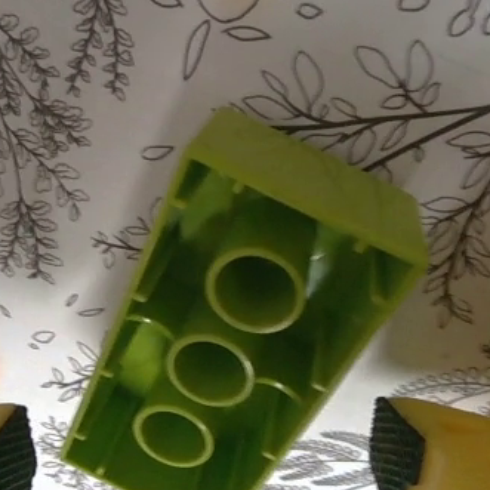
For the fingertips to meet the lime green lego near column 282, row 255, what sideways, vertical and forward/back shift is required?
Options: 10 millimeters right / 35 millimeters up / 6 millimeters back | 10 millimeters right / 35 millimeters down / 6 millimeters back
10 millimeters right / 35 millimeters up / 6 millimeters back
